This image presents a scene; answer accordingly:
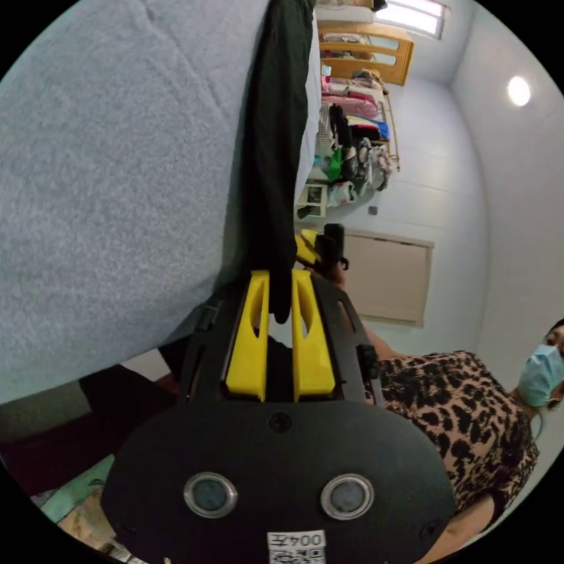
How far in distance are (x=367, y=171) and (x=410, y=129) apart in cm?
143.7

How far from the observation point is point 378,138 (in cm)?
155.4

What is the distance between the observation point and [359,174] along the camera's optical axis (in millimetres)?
1613

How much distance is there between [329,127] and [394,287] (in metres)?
1.791

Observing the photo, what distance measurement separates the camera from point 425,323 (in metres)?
1.912

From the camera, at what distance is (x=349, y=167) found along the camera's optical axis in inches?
62.07

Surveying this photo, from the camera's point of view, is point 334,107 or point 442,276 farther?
point 442,276

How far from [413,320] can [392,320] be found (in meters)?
0.271

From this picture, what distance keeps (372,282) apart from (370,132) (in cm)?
165.0

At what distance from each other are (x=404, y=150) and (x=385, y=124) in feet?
1.754

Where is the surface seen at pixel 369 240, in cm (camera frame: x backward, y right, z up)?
(-206.1, 102.3, 48.0)

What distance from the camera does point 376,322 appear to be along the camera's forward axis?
6.800 feet

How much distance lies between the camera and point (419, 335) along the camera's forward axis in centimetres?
193.5

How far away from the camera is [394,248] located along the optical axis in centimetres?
198.6

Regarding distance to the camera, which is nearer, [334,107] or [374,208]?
[334,107]

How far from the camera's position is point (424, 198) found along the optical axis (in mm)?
1849

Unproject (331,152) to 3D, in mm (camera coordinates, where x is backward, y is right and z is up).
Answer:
(-1436, 451, 1146)

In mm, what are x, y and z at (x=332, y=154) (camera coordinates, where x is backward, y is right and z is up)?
(-1477, 469, 1163)

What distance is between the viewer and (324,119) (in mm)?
1198

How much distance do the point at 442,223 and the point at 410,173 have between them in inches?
29.73
